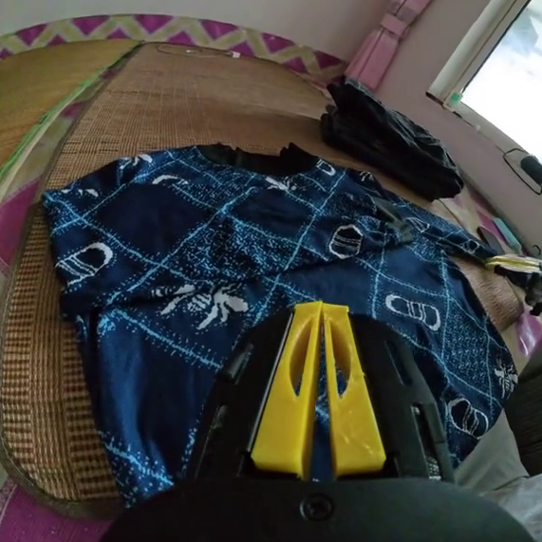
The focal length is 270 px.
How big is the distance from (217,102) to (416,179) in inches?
26.61

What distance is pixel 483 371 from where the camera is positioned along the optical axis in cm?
34.7

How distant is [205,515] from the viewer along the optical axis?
1.63 inches

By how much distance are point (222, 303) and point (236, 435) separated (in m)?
0.251

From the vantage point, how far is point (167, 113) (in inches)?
24.28

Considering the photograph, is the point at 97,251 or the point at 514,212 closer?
the point at 97,251

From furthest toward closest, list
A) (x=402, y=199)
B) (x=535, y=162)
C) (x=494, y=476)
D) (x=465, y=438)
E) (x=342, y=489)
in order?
(x=535, y=162) → (x=402, y=199) → (x=494, y=476) → (x=465, y=438) → (x=342, y=489)

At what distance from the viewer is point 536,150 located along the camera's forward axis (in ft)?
3.254

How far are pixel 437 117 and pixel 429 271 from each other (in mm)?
1704

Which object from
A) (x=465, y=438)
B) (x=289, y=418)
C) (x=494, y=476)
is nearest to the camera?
(x=289, y=418)

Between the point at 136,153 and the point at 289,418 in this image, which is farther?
the point at 136,153

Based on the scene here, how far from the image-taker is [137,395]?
0.210 metres

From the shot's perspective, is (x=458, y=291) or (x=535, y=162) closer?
(x=458, y=291)

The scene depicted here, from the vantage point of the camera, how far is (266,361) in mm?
89

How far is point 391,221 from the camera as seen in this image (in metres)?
0.526

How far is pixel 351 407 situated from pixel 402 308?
0.348 meters

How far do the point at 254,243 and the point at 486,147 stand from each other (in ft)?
5.732

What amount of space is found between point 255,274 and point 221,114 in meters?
0.583

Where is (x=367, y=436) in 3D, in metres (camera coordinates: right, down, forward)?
(0.024, 0.044, 0.059)

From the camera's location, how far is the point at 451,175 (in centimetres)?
70.4

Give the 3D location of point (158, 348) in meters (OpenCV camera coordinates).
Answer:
(-0.114, 0.073, 0.249)

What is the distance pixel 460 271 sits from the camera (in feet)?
1.610

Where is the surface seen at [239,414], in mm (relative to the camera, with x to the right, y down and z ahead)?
(-11, 41, 71)
